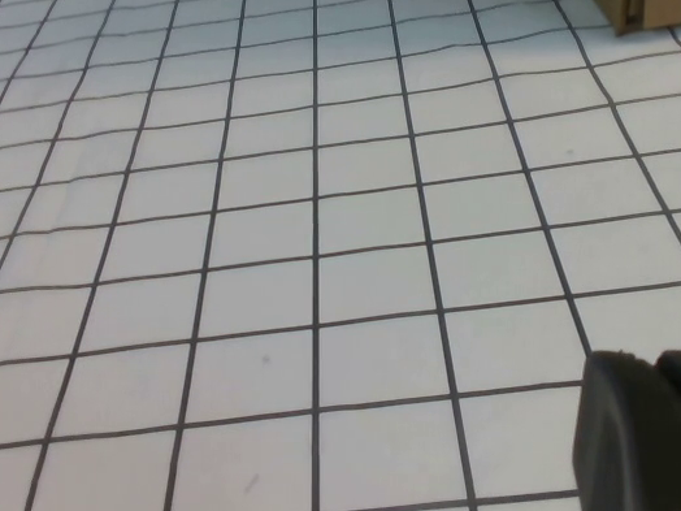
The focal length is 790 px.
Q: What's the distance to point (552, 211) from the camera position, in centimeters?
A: 32.1 centimeters
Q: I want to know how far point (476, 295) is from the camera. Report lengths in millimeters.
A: 294 millimeters
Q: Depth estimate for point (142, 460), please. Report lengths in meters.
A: 0.263 meters
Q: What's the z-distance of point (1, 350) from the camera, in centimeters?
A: 31.1 centimeters
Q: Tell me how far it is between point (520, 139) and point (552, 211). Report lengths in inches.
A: 2.0 inches
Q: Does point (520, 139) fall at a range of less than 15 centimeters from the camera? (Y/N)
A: N
